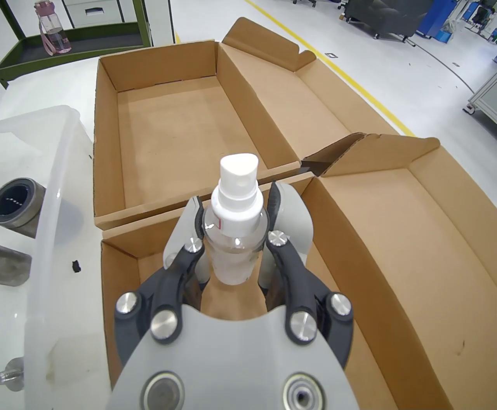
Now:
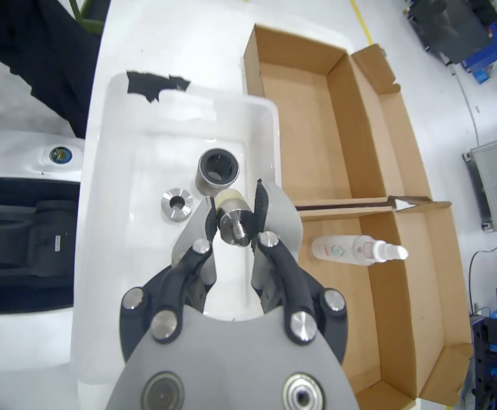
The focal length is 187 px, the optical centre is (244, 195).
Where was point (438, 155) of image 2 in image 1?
[437, 120]
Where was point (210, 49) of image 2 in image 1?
[82, 99]
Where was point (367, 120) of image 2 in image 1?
[249, 87]
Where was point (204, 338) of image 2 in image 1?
on the gripper
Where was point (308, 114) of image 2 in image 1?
[196, 115]
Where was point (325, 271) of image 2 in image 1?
[248, 311]
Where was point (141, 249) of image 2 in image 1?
out of view
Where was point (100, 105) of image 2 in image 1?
out of view
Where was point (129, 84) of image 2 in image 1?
out of view
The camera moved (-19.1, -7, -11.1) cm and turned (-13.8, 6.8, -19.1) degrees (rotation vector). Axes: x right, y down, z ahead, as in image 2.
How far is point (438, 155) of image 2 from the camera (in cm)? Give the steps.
Match in image 1: (437, 120)
Lens distortion: too large to triangulate
Depth by eye ≈ 165.9 cm
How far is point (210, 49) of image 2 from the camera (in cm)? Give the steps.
Match in image 1: (82, 99)
Lens distortion: too large to triangulate
Depth by eye ≈ 35.2 cm
